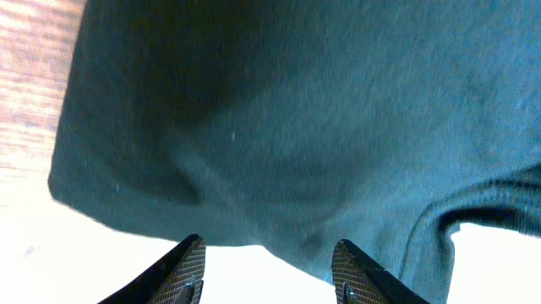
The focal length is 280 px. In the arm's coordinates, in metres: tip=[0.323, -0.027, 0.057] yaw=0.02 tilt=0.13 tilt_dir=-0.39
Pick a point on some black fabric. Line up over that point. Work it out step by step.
Black fabric: at (290, 126)
Going straight down, the gripper lands at: (257, 165)
Offset right in the picture ≈ 0.016 m
Offset up in the picture ≈ 0.023 m
Picture right, in the arm's axes = (cos(yaw), sin(yaw)) = (cos(0.02), sin(0.02)) = (1.000, 0.020)
Picture up, in the arm's axes = (-sin(yaw), cos(yaw)) = (-0.020, 1.000)
Move = offset right × picture right + offset up × picture up = 0.016 × (1.000, 0.020) + 0.023 × (-0.020, 1.000) = (0.016, 0.023) m
Target = tip + move = (0.323, -0.027) + (0.016, 0.023) = (0.339, -0.004) m
Length of the move = √(0.016² + 0.023²) = 0.028 m
Lined up before the move (within 0.02 m)? 0.028 ≥ 0.02, so no
